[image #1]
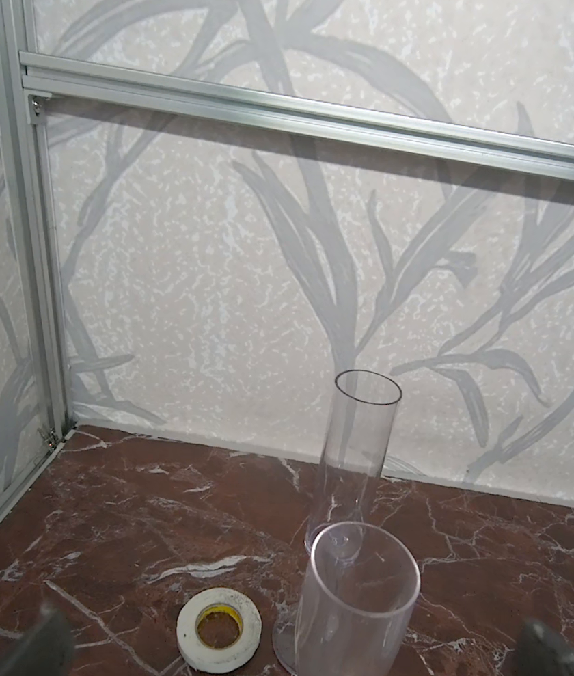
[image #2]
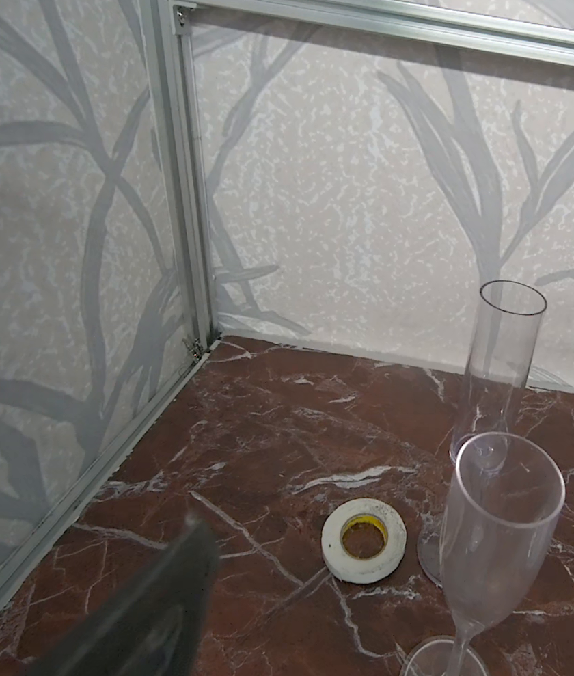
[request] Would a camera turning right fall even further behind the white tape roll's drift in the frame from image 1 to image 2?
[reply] no
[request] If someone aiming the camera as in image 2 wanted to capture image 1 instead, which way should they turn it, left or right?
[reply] right
